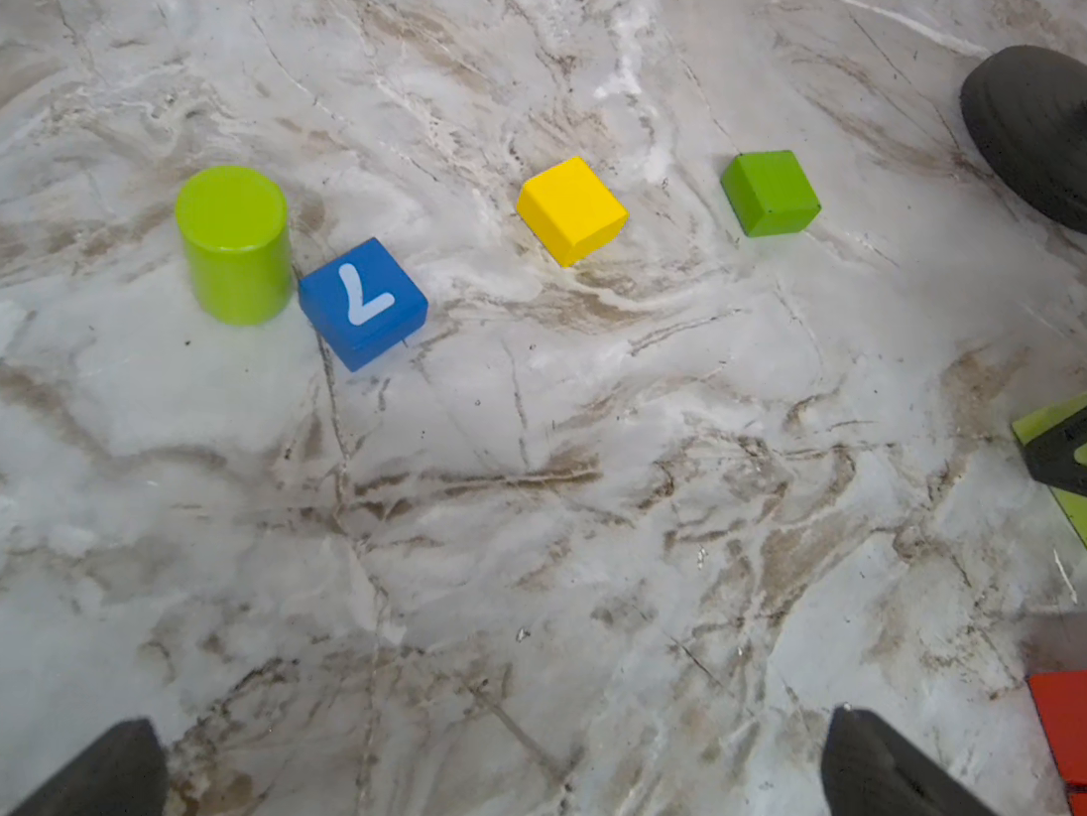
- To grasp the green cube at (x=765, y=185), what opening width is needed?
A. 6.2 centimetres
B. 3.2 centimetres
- B
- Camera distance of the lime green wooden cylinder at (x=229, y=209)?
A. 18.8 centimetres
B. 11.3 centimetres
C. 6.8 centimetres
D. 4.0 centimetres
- A
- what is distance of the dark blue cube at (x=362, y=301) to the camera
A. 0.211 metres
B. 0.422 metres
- A
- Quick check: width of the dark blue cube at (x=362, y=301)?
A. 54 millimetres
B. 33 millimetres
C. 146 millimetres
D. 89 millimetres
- B
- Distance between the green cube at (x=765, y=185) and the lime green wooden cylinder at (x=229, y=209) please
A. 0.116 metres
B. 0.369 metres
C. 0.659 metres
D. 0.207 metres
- D
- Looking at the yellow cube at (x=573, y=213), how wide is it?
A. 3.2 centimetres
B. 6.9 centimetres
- A
